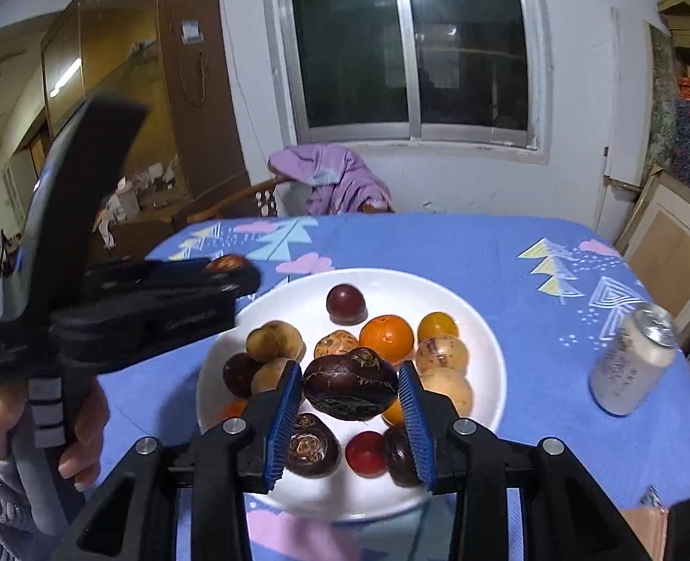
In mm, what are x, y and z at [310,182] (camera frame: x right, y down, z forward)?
(-125, -353, 1060)

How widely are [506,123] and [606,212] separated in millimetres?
612

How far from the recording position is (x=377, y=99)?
3.924ft

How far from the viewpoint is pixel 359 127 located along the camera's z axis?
1287mm

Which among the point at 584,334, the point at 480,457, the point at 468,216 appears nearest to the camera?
the point at 480,457

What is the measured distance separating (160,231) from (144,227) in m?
0.095

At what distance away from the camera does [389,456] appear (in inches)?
6.31

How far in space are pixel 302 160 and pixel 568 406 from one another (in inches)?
42.01

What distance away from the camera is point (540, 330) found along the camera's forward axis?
274 mm

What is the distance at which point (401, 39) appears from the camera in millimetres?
984

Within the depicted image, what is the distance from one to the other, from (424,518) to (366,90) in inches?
57.00

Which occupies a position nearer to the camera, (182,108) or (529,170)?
(182,108)

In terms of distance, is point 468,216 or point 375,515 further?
point 468,216

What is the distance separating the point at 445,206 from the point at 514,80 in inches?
26.81

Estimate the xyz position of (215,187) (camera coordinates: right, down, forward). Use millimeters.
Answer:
(-548, -395, 1168)

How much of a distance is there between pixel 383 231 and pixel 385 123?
40.12 inches

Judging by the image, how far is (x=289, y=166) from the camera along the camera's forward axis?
3.465 feet

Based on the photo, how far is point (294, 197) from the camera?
1374mm

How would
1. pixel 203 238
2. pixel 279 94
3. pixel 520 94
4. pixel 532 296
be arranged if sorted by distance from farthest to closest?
pixel 279 94 → pixel 520 94 → pixel 203 238 → pixel 532 296

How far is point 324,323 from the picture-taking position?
316mm

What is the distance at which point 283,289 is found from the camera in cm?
32.7

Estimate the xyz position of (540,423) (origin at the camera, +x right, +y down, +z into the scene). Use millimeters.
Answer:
(161, 117, 193)
